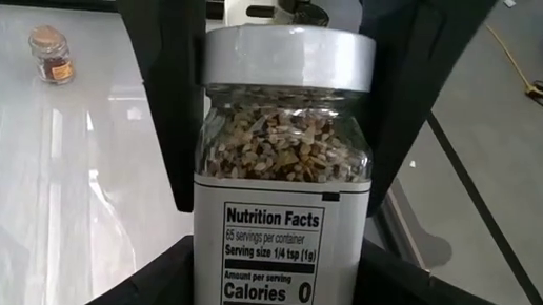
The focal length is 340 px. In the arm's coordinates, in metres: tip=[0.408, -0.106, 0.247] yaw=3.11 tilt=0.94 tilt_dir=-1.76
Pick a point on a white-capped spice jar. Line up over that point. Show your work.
White-capped spice jar: pixel (281, 158)
Going straight down, the gripper lands at: (274, 248)
Error right in the picture: about -0.010 m, after correcting for the viewing angle (in raw pixels, the point is right of the landing spot)
Error up in the picture: about 0.005 m
Picture right, in the arm's axes = (cos(yaw), sin(yaw)) = (cos(3.11), sin(3.11)) = (-1.000, 0.032)
Picture up, in the arm's axes = (-sin(yaw), cos(yaw)) = (-0.032, -1.000)
Move = error right * picture right + error up * picture up = -0.010 * (-1.000, 0.032) + 0.005 * (-0.032, -1.000) = (0.010, -0.005) m
Goal = tip + move = (0.408, -0.106) + (0.010, -0.005) = (0.418, -0.111) m
Length of the move = sqrt(0.010^2 + (-0.005)^2) = 0.011 m
Lined up already (within 0.02 m)? 0.011 < 0.02, so yes
